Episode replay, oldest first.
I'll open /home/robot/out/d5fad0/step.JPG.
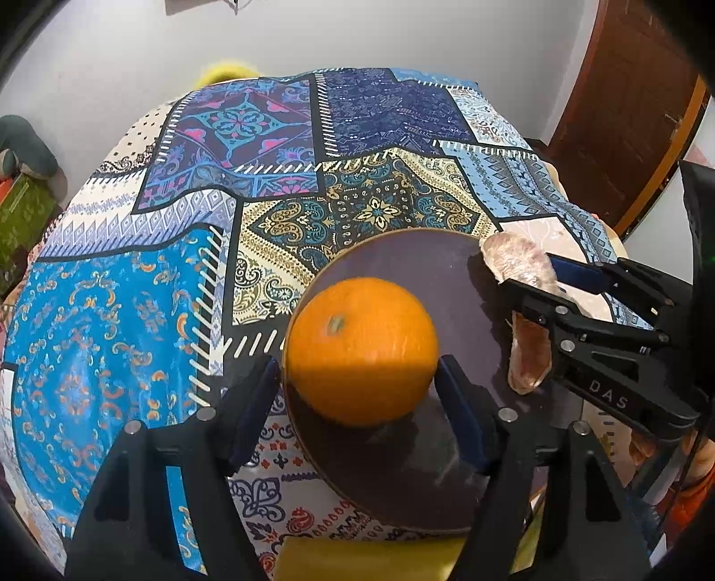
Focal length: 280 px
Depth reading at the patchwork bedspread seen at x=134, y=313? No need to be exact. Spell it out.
One hundred forty-seven millimetres
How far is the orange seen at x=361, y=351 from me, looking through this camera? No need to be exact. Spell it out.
Ninety-six millimetres
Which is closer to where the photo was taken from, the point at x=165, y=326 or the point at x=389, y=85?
The point at x=165, y=326
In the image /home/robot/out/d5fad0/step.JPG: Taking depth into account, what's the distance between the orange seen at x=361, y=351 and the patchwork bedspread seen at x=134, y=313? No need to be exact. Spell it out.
One hundred sixty-eight millimetres
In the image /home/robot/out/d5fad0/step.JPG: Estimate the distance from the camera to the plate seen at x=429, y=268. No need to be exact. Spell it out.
One hundred eighty-four millimetres
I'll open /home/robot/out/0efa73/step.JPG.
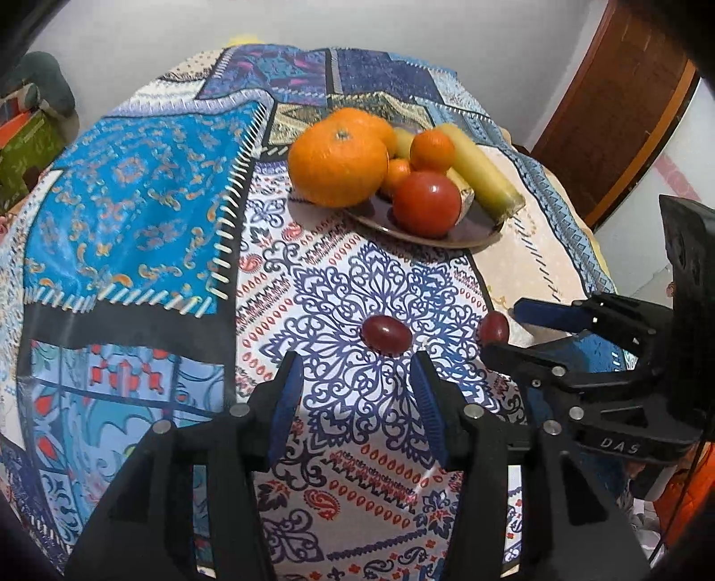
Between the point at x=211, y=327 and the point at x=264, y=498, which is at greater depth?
The point at x=211, y=327
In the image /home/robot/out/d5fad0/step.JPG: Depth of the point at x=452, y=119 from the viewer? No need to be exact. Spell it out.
Three hundred sixteen millimetres
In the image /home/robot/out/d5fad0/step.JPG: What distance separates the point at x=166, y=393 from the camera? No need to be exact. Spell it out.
One hundred twenty-eight millimetres
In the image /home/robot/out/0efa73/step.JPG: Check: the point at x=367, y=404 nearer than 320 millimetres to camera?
Yep
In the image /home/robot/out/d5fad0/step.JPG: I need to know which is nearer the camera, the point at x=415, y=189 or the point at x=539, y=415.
The point at x=539, y=415
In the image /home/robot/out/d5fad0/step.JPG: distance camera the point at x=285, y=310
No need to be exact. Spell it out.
One hundred sixty-six millimetres
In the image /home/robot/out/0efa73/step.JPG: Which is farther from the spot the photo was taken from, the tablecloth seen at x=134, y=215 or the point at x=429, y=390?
The tablecloth seen at x=134, y=215
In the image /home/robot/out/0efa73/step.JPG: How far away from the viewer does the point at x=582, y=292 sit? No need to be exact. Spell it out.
Two hundred twenty-six millimetres
